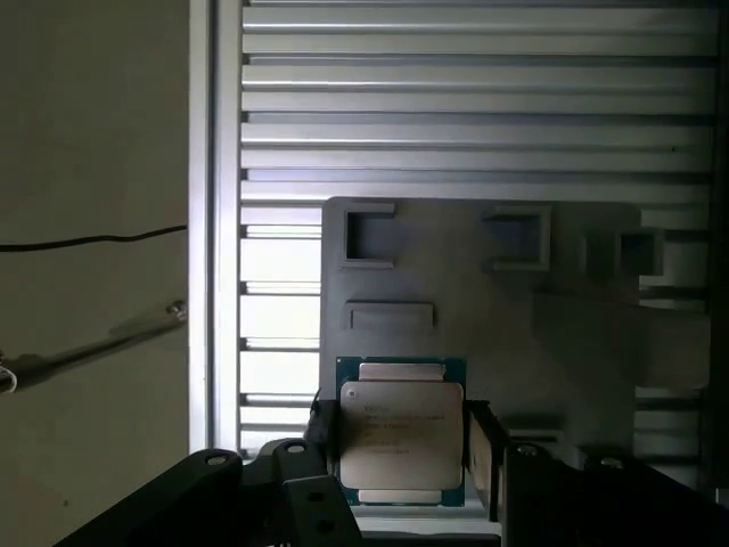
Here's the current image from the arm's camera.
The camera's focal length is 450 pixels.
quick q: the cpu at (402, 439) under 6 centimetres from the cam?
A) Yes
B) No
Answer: B)
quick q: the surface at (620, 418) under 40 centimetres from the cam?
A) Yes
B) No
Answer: A)
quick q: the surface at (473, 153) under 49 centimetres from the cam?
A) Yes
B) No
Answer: A)
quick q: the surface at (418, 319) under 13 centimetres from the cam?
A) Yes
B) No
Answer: B)
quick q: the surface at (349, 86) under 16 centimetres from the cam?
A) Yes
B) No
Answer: B)
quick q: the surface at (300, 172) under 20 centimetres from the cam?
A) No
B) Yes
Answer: A)
